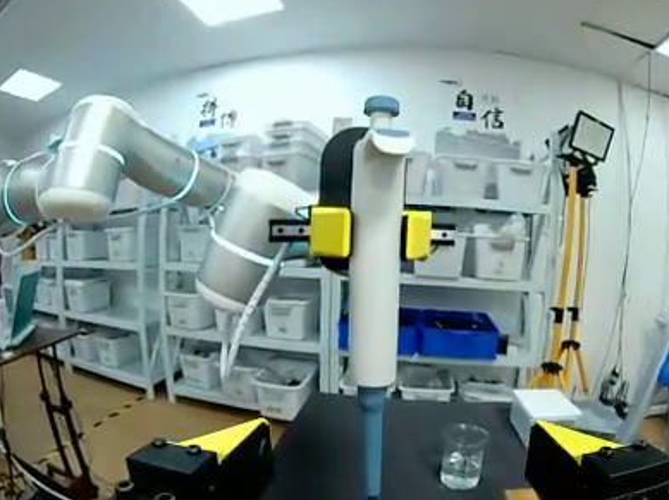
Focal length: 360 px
Q: The point at (217,237) or the point at (638,146), which one's closer? Reply in plain English.
A: The closer one is the point at (217,237).
Q: Tell me the distance from the viewpoint to the point at (609,234). (Unit: feet) Reply in plain English.
A: 6.7 ft.
Q: Where along the depth axis is the point at (640,296), counting from the camera (feet)? Reply in plain English.
A: It's about 6.4 ft away.
Q: Tell me which of the point at (638,315) and the point at (95,329) sits nearer to the lens. Reply in plain English.
A: That would be the point at (638,315).
